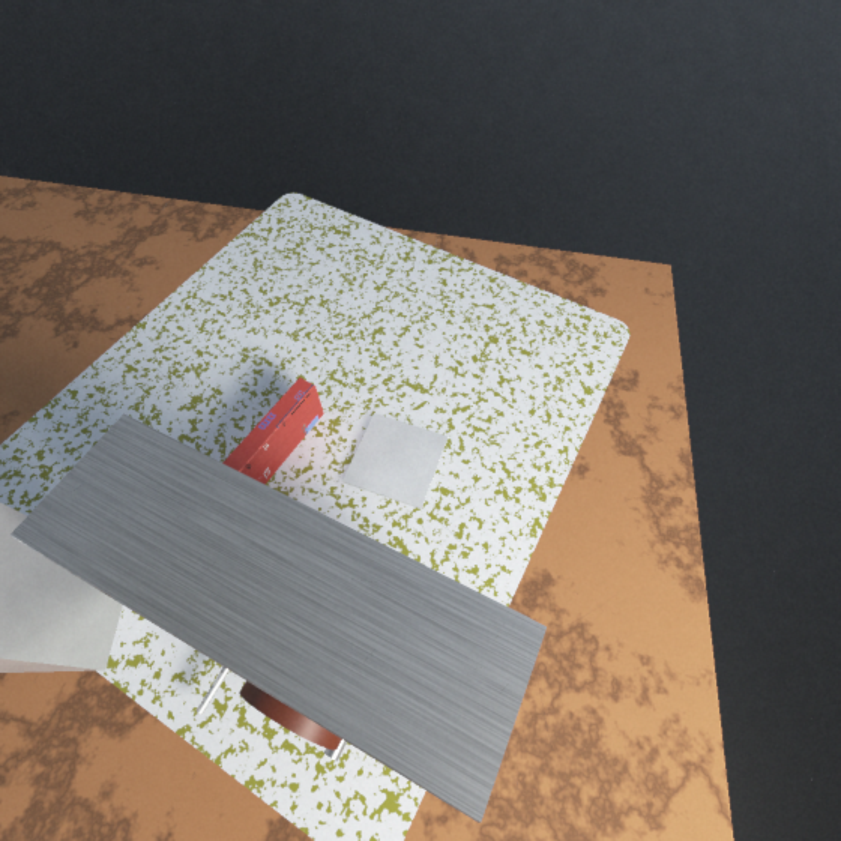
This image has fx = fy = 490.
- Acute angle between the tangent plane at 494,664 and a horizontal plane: 0°
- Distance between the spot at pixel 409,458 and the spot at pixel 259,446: 4.3 inches
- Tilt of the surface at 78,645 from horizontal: 90°
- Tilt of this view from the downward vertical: 30°
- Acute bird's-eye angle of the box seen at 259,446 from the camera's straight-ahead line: 30°
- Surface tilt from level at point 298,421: 90°
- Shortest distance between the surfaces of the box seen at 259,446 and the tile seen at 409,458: 1.5 inches
